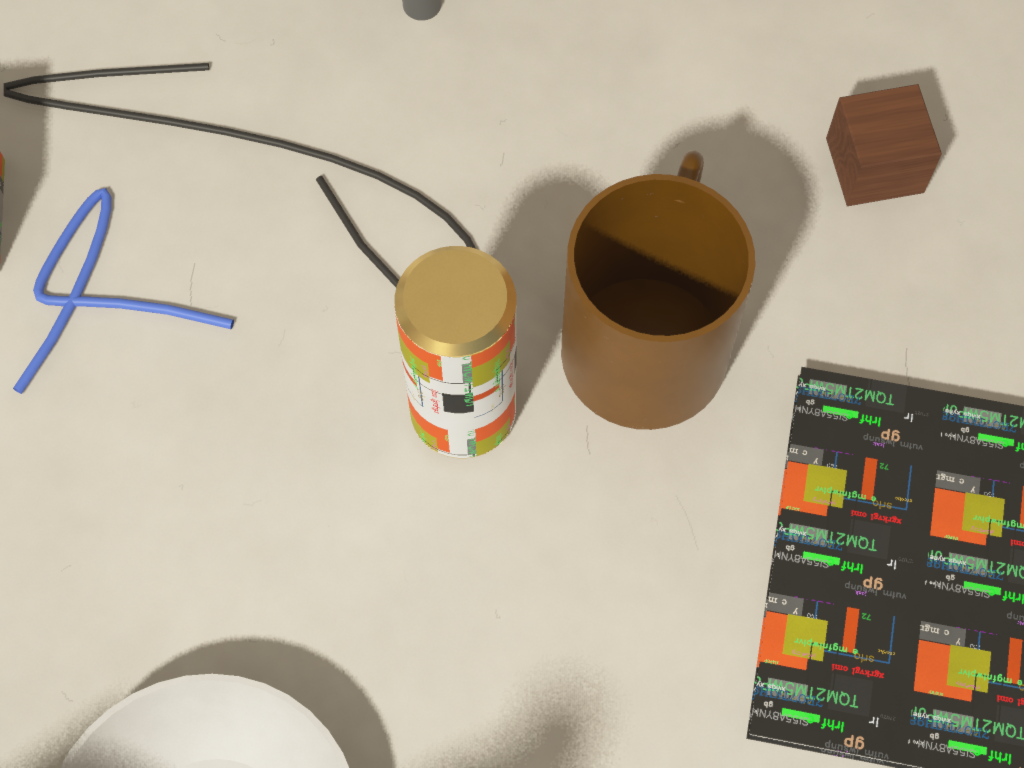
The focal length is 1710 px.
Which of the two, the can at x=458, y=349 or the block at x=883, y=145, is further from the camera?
the block
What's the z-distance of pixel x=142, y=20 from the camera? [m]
0.951 metres
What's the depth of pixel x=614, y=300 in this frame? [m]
0.880 metres
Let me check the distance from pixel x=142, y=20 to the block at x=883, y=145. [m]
0.411 metres
